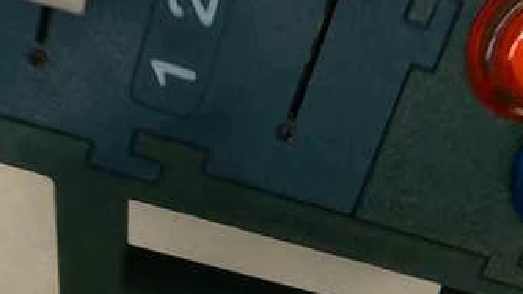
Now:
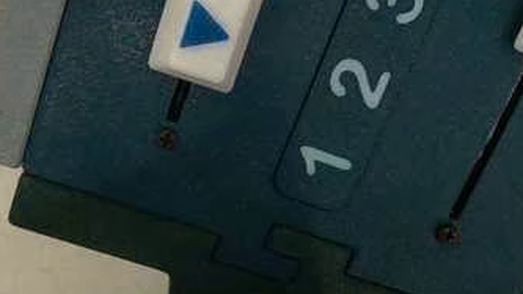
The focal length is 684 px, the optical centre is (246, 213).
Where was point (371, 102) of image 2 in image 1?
[206, 20]
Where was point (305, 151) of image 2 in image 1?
[155, 65]
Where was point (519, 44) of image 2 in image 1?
out of view
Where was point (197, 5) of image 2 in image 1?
out of view
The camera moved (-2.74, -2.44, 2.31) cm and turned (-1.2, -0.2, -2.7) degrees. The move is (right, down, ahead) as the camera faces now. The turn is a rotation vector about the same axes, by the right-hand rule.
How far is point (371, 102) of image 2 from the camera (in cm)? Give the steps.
In image 1: (206, 20)
Lens distortion: small
Corrected for the turn = (206, 20) rotated by (1.2, 0.2, 2.7) degrees = (218, 3)
Disparity in x = 218 − 371 = -153 px
Pixels from centre = 218 − 246 = -28 px
Depth = (focal length × move right − pixels from centre × move ahead) / disparity = (684 × (-2.74) − (-28) × 2.31) / (-153) = (-1874.16 − (-64.68)) / (-153) = -1809.48 / (-153) = 11.8 cm
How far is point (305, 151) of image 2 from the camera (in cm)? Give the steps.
In image 1: (155, 65)
Lens distortion: small
Corrected for the turn = (155, 65) rotated by (1.2, 0.2, 2.7) degrees = (164, 46)
Disparity in x = 164 − 305 = -141 px
Pixels from centre = 164 − 246 = -82 px
Depth = (focal length × move right − pixels from centre × move ahead) / disparity = (684 × (-2.74) − (-82) × 2.31) / (-141) = (-1874.16 − (-189.42)) / (-141) = -1684.74 / (-141) = 11.9 cm
